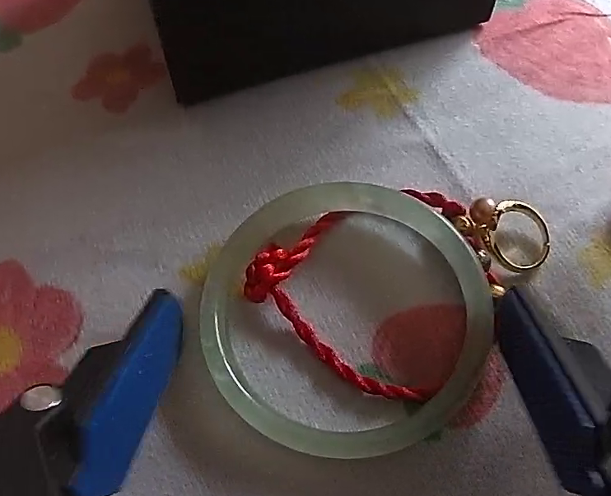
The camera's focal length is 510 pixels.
What's the distance from my viewpoint to the spot at [448, 361]? Reply in plain English.
The depth is 4.8 inches.
What depth does the camera see the spot at [178, 461] at? Reply in plain English.
I'd say 4.4 inches.
In terms of depth, which comes first from the camera: the spot at [42, 34] or the spot at [333, 334]? Reply in plain English.
It looks like the spot at [333, 334] is nearer.
Who is nearer to the camera, the spot at [423, 364] or the spot at [592, 190]? Reply in plain English.
The spot at [423, 364], I think.
What is the distance between the camera and the spot at [521, 360]? Reply in plain English.
It's about 3.9 inches away.
Now find how far the spot at [423, 364] is from the spot at [42, 34]. Reply in plain English.
7.5 inches
Say how far the spot at [178, 461] is from the spot at [521, 360]. Reply in plain English.
3.2 inches or so.
